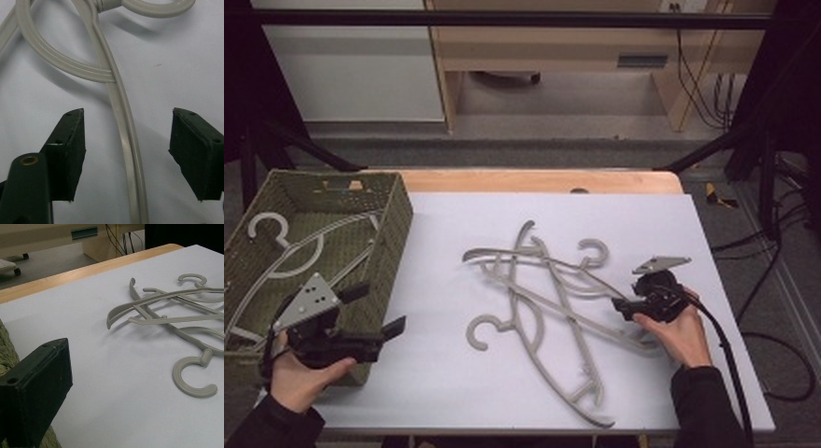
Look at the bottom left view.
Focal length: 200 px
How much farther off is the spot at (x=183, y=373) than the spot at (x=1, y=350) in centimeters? about 11.4 cm
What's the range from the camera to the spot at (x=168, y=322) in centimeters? about 33.0 cm
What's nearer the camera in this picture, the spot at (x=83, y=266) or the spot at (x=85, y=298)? the spot at (x=85, y=298)
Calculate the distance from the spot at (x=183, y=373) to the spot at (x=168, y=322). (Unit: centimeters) about 9.5 cm
